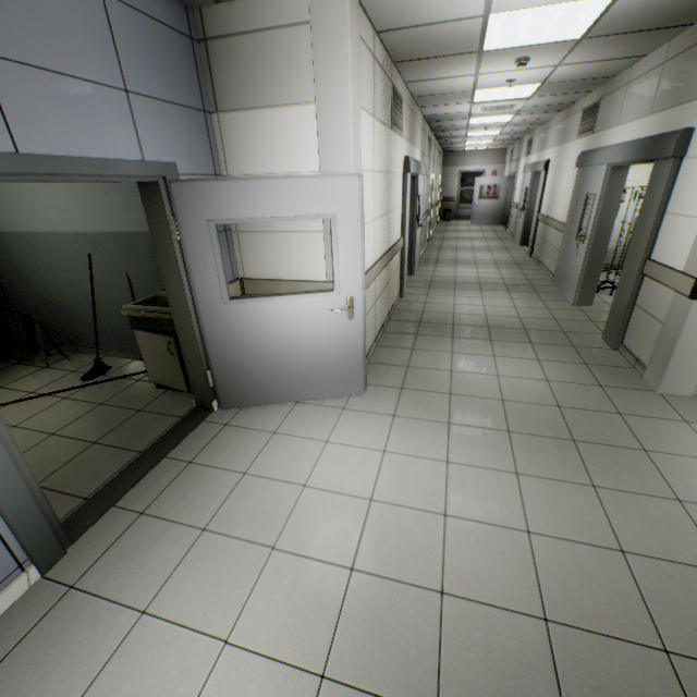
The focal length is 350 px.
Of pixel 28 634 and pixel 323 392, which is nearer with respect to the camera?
pixel 28 634

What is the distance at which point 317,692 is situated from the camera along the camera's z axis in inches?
59.8

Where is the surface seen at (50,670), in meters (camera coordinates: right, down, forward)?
(-1.39, 1.50, 1.62)

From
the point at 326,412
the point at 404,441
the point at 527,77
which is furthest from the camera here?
the point at 527,77

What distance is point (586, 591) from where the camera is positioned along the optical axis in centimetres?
185

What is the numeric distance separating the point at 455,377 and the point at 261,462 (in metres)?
2.27

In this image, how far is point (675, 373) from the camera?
3.37 meters

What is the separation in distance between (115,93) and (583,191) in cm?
662

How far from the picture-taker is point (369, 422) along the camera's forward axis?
10.6 ft

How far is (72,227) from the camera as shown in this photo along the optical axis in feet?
13.0

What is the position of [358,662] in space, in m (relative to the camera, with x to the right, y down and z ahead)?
(0.05, 1.45, 1.61)

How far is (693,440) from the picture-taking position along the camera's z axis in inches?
112

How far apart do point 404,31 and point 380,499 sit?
417 cm

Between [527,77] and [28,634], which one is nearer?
[28,634]

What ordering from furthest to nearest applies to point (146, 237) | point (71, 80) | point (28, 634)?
point (146, 237) → point (71, 80) → point (28, 634)

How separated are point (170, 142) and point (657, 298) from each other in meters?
4.82

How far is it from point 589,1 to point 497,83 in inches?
104

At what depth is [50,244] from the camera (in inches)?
164

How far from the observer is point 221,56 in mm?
2869

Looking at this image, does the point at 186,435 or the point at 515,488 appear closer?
the point at 515,488

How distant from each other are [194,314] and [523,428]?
3.07 metres

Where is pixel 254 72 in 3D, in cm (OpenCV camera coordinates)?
(-77, -226, 285)

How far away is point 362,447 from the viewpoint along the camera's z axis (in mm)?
2922
